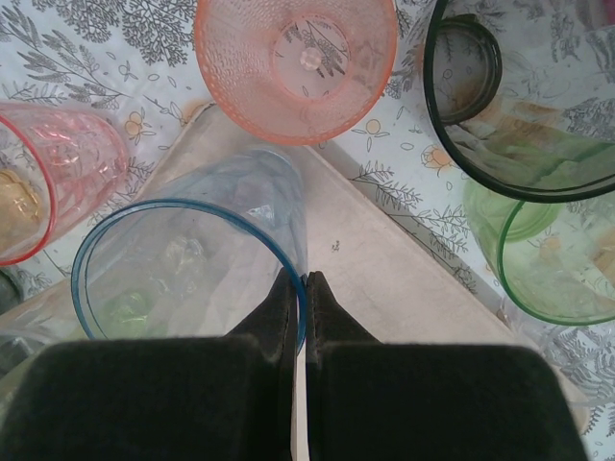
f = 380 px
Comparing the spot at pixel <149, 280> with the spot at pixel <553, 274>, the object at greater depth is the spot at pixel <553, 274>.
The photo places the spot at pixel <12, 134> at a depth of two hundred sixty-three millimetres.
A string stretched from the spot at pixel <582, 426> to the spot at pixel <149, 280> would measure three hundred fifty-nine millimetres.
